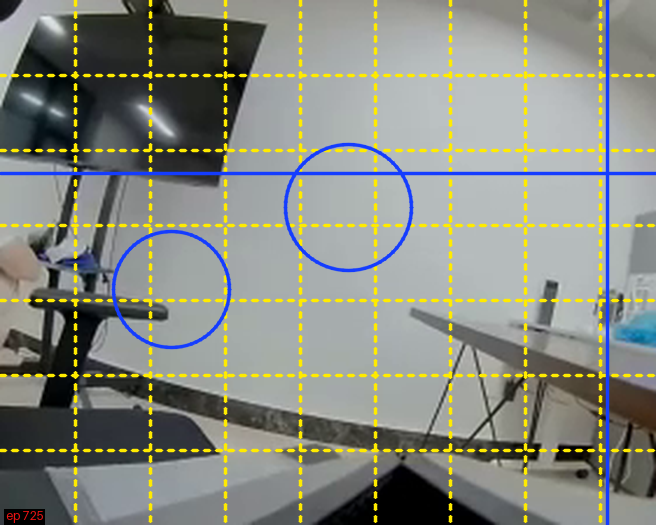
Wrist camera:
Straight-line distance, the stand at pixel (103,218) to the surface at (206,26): 86 cm.
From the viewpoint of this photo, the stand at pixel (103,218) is 137 cm away.
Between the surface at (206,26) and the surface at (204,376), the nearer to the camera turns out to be the surface at (206,26).
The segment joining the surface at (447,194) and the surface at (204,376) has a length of 139 cm.
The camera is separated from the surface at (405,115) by 158 cm.
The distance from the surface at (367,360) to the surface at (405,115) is 116 cm.
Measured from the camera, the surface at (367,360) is 151 cm away.
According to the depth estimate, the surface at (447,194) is 155 cm from the camera.
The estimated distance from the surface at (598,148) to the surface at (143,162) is 215 cm.
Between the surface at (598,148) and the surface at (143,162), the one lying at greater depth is the surface at (598,148).
